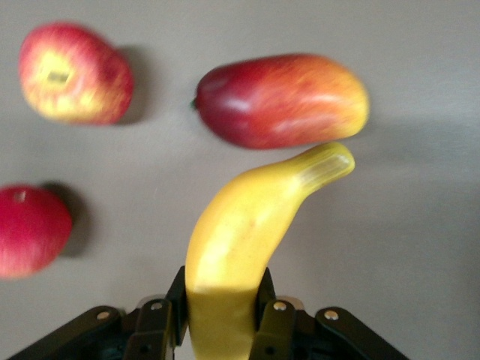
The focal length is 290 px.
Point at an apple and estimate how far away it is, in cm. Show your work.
Position in the image: (76, 79)
Edges: (76, 24), (76, 124)
Apparent span = 124 - 24 = 100 px
Real span: about 6.7 cm
Distance = focal length * real span / apparent span = 290 * 6.7 / 100 = 19.4 cm
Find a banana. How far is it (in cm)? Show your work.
Position in the image: (237, 234)
Edges: (192, 344), (297, 155)
Apparent span = sqrt((297 - 192)^2 + (344 - 155)^2) = 216 px
Real span: about 9.8 cm
Distance = focal length * real span / apparent span = 290 * 9.8 / 216 = 13.2 cm
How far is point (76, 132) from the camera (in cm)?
26.8
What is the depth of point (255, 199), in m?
0.12
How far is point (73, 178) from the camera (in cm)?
27.8
